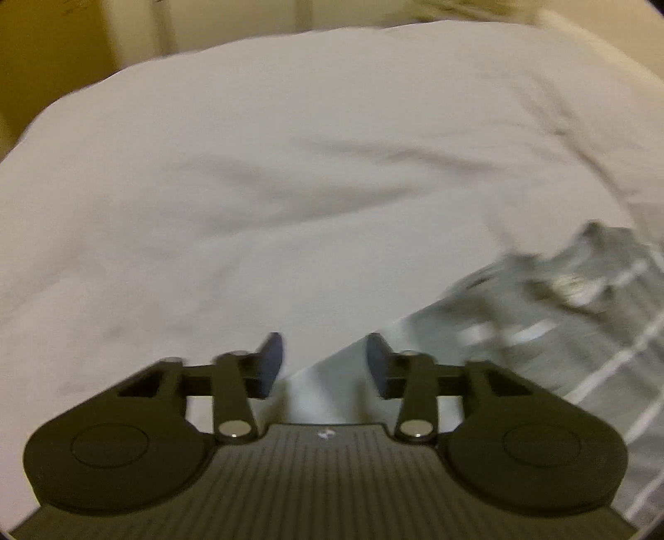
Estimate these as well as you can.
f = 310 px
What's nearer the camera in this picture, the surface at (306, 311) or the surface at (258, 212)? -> The surface at (306, 311).
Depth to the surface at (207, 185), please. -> ~0.269 metres.
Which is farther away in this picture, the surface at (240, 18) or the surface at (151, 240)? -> The surface at (240, 18).
